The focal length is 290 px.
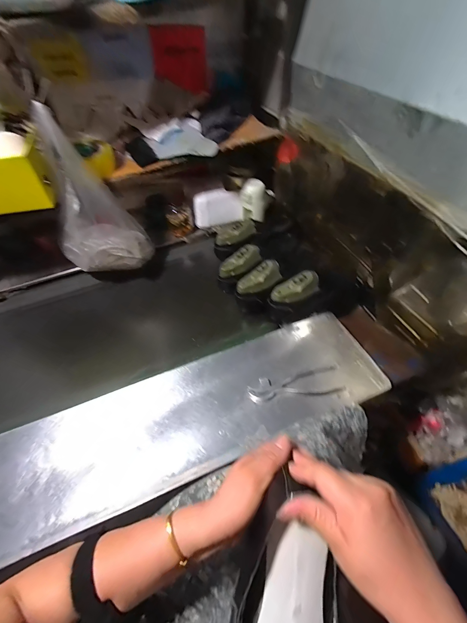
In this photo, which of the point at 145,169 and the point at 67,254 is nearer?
the point at 145,169

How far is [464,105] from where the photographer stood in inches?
16.80

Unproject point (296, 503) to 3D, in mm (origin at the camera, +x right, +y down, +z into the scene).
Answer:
(56, 169, 256)

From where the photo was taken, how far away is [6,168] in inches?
24.89

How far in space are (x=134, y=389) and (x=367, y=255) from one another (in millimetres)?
692

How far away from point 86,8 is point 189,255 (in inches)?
24.23

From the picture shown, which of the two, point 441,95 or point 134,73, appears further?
point 134,73

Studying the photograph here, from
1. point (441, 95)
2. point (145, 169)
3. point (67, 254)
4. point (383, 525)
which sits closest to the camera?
point (383, 525)

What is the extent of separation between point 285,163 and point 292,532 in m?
0.900

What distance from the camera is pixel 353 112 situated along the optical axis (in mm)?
601

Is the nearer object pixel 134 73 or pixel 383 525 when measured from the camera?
pixel 383 525

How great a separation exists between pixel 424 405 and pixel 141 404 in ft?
2.958

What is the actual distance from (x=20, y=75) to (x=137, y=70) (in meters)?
0.388

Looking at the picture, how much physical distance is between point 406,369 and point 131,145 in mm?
926

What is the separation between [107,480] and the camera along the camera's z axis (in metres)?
0.523

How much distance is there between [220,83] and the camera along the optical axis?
3.024ft

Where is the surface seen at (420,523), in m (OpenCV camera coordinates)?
(0.619, 0.702, 0.957)

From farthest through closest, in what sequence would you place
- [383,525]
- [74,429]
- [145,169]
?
1. [145,169]
2. [74,429]
3. [383,525]

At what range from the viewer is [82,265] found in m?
0.820

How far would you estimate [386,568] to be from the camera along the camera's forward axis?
0.688 ft

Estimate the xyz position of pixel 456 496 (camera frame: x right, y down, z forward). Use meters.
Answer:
(0.627, 0.521, 0.815)

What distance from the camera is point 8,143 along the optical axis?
701mm

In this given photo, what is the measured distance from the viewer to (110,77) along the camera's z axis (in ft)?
2.584
